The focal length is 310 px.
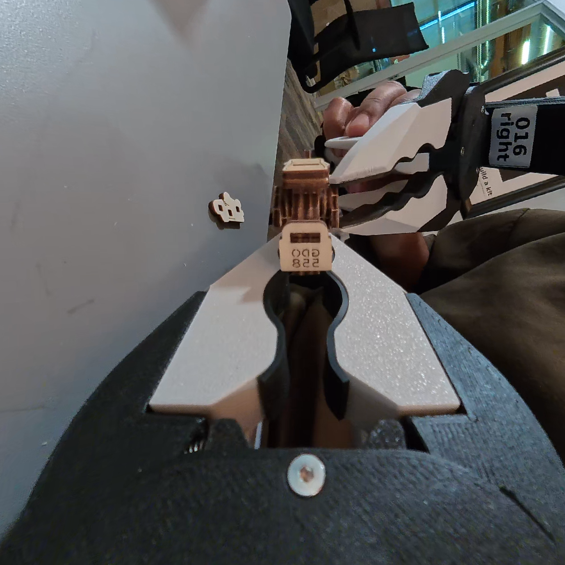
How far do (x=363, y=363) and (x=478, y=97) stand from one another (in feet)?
0.669

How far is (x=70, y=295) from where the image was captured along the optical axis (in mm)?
94

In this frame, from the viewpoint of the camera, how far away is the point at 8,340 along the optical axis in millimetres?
81

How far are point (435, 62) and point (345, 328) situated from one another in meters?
4.210

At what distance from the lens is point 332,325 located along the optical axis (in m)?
0.087

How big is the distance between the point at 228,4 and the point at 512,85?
599 mm

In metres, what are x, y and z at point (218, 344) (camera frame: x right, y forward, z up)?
(-0.015, 0.081, -0.015)

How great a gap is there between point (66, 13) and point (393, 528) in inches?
6.56

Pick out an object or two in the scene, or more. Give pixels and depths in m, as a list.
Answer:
- model [305, 206]: 0.107 m

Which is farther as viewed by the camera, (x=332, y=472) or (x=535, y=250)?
(x=535, y=250)

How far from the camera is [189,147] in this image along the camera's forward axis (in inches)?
6.10

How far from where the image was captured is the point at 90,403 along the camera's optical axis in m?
0.071

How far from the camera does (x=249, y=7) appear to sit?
26.9 cm

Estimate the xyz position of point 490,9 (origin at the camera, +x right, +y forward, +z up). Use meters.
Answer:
(2.714, 3.582, 3.557)

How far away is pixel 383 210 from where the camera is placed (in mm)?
147

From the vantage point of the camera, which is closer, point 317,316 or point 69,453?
point 69,453

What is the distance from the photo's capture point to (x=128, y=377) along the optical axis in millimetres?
75

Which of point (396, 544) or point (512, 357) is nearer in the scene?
point (396, 544)
